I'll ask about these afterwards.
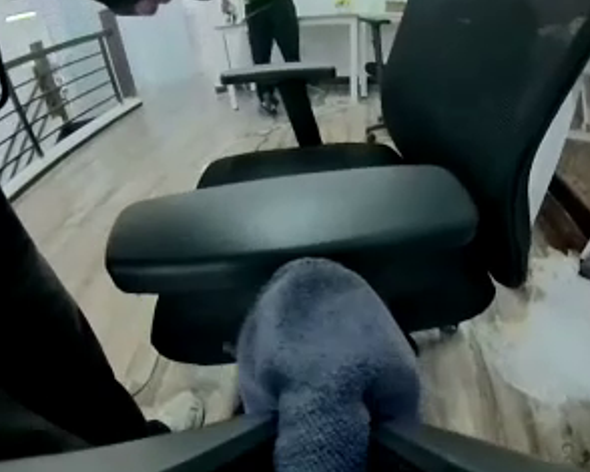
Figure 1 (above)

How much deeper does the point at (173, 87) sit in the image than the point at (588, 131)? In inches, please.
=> 129.2 inches.
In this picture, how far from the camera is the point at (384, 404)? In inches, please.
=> 3.5 inches.
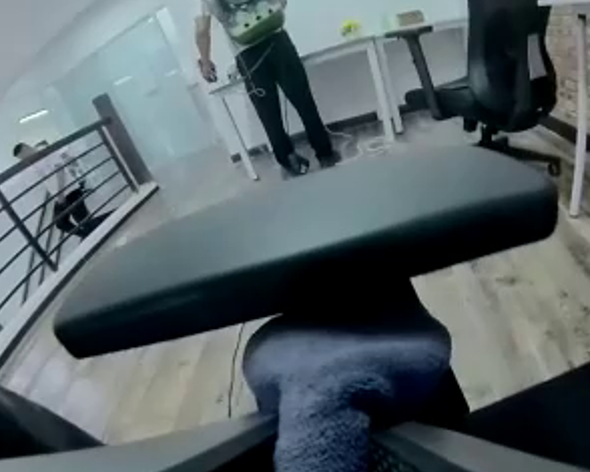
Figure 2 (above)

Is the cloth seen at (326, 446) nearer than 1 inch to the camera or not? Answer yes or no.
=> No.
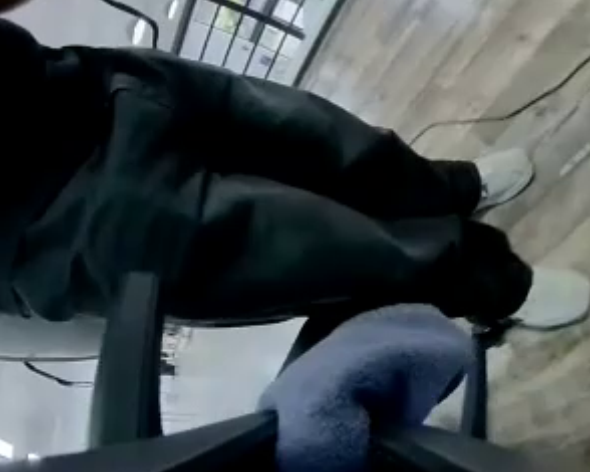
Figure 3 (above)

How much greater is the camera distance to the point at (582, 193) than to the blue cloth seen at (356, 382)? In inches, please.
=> 14.2 inches.
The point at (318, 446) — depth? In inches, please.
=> 2.8 inches.
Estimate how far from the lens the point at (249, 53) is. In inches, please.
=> 95.1 inches.
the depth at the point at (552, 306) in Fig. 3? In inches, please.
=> 16.7 inches.
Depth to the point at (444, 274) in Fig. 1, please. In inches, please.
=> 14.2 inches.
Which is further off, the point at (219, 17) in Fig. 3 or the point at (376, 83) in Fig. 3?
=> The point at (219, 17) in Fig. 3.
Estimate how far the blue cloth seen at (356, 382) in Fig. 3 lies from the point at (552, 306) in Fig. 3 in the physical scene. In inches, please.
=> 22.1 inches.
